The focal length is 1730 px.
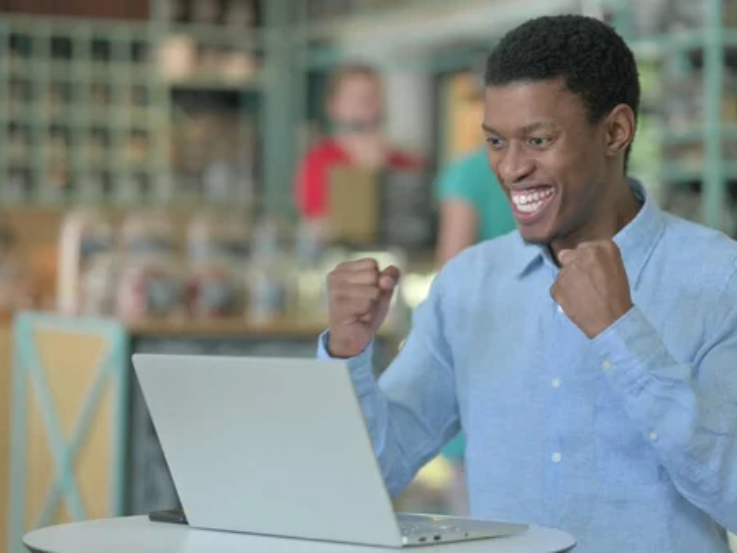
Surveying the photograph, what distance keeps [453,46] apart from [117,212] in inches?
81.2

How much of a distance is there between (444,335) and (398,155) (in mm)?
4350

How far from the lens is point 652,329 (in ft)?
5.89

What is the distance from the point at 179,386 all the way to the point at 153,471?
2.55 meters

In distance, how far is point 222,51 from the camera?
32.2 feet

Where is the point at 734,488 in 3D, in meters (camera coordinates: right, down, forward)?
(0.38, 0.22, 1.82)

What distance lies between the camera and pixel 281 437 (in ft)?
5.39

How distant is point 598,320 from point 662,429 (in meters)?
0.13

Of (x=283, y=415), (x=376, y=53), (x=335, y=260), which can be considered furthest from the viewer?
(x=376, y=53)

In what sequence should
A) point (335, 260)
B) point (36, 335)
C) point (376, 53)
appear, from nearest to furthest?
point (36, 335), point (335, 260), point (376, 53)

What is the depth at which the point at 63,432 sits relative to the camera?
4.57 m

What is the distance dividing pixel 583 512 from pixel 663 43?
390 centimetres

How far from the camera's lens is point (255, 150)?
986 cm

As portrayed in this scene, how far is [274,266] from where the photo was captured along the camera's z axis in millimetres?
4905

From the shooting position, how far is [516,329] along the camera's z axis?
2.14 metres

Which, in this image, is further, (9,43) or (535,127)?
(9,43)

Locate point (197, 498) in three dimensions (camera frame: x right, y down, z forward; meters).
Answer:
(-0.17, 0.23, 1.77)

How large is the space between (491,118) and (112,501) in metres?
2.48

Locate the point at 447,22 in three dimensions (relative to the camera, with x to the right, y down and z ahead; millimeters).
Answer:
(381, -1231, 8385)

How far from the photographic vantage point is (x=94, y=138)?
30.4ft

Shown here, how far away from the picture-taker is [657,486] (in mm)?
1983

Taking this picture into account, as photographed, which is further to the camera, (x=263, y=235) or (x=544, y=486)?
(x=263, y=235)
